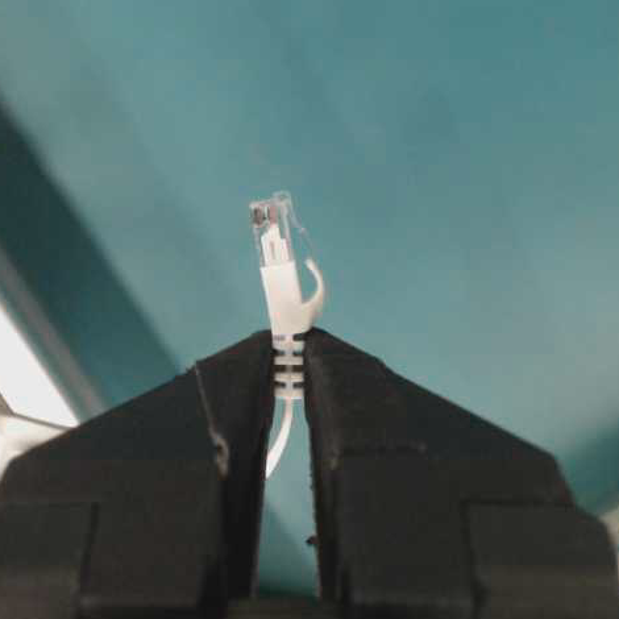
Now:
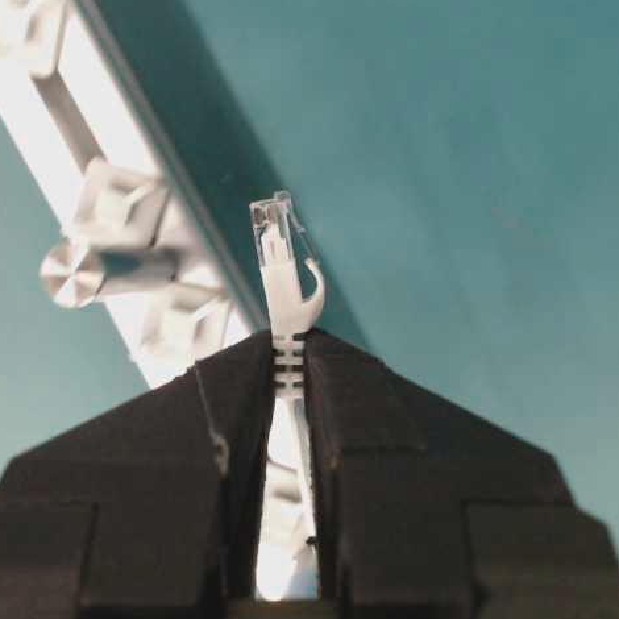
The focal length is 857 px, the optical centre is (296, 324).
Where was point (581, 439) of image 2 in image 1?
hidden
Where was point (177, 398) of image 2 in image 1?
on the gripper
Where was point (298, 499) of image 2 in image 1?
hidden
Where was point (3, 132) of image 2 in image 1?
out of view
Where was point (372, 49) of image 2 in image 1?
out of view
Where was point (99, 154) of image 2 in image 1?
out of view
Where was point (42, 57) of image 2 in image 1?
out of view
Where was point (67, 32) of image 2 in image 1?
out of view
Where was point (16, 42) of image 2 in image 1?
out of view
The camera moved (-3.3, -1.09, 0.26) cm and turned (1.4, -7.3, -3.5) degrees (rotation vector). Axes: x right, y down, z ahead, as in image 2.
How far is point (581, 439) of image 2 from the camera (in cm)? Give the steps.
Same point in image 1: hidden, so can't triangulate
Depth by eye ≈ 23.0 cm
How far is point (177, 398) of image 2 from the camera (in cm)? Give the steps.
Same point in image 1: it moves with the camera, so can't triangulate
Depth by eye ≈ 10.7 cm
